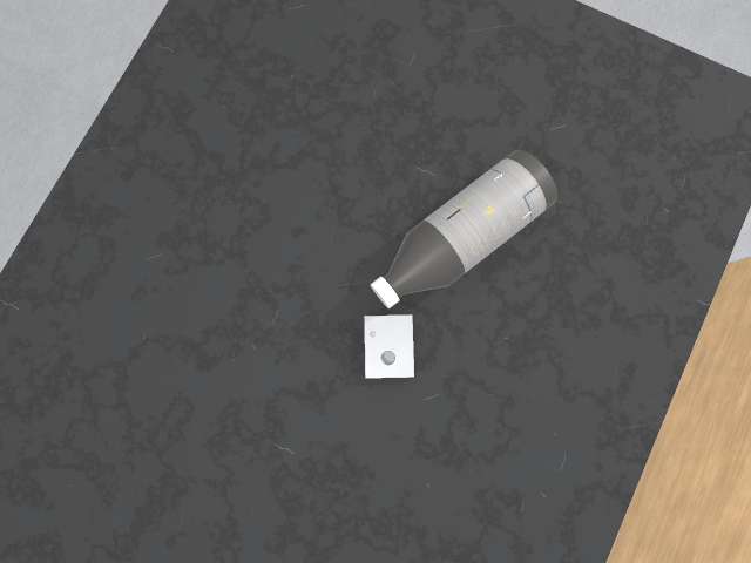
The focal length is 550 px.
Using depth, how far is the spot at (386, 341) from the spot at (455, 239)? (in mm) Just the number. 123
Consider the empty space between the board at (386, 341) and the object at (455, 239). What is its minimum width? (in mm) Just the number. 13
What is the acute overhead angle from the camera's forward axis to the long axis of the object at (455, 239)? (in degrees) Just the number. 52
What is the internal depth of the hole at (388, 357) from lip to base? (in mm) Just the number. 10
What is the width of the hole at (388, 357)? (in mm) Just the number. 14
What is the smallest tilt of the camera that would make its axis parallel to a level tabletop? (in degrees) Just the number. 81
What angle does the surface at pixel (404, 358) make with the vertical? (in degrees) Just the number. 90
